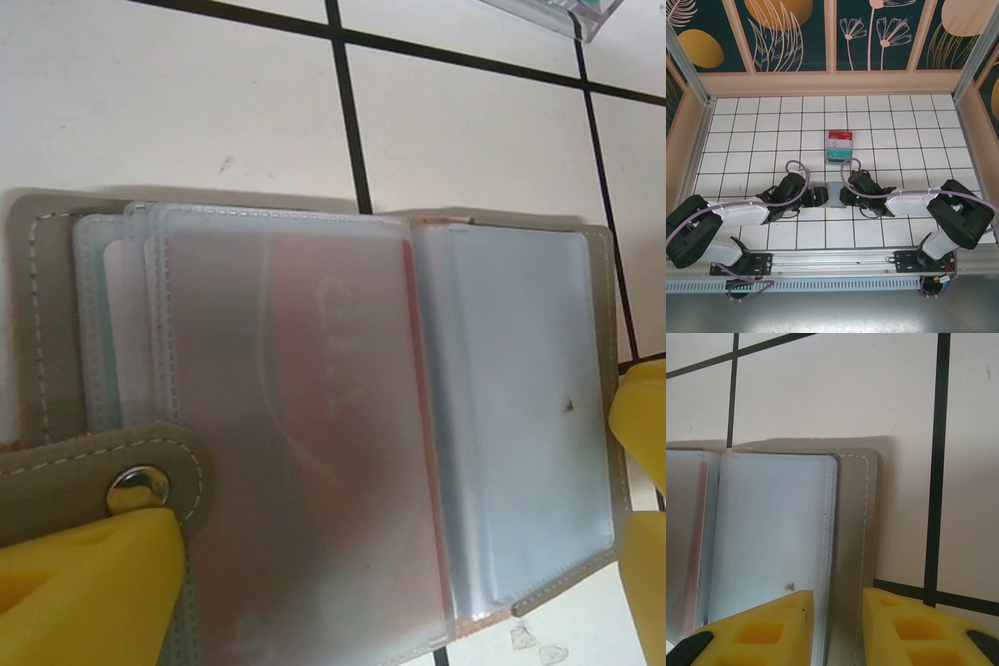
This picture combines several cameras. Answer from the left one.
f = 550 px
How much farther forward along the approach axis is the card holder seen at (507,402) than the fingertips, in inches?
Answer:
2.0in.
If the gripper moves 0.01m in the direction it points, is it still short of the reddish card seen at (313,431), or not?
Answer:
Yes.
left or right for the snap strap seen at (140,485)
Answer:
Left.
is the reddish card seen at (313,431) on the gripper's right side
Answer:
No.
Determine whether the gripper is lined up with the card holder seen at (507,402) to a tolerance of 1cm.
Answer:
No.
